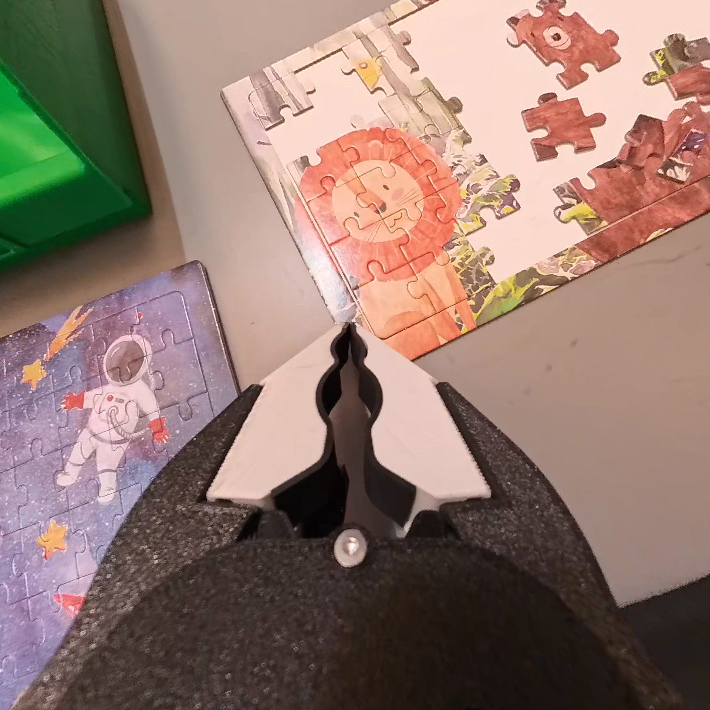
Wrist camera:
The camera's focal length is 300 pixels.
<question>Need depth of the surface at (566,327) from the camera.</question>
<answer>146 millimetres</answer>
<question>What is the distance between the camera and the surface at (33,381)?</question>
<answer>164 millimetres</answer>
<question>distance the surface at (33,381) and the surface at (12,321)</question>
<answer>45 millimetres</answer>
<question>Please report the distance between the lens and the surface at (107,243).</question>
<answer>183 millimetres</answer>
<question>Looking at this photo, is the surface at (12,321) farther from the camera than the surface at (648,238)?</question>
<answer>Yep</answer>
